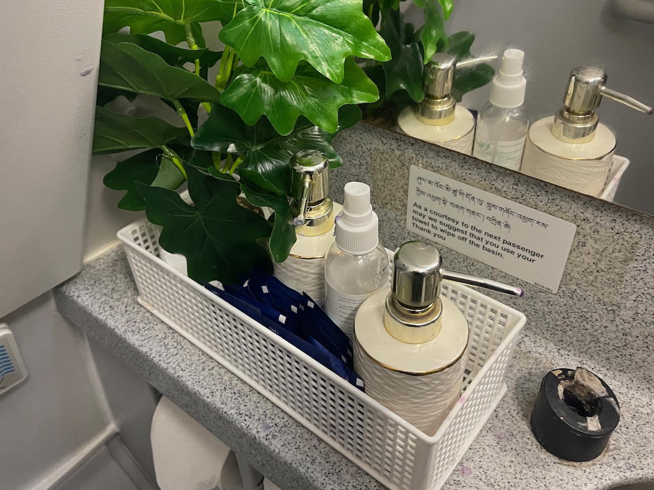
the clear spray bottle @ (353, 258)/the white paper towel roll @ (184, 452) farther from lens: the white paper towel roll
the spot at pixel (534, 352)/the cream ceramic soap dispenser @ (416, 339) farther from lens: the spot at pixel (534, 352)
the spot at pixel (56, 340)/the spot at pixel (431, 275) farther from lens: the spot at pixel (56, 340)
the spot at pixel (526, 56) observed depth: 23 inches
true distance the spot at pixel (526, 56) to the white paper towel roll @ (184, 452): 19 inches
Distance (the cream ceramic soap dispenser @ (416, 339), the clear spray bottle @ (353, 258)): 3 inches
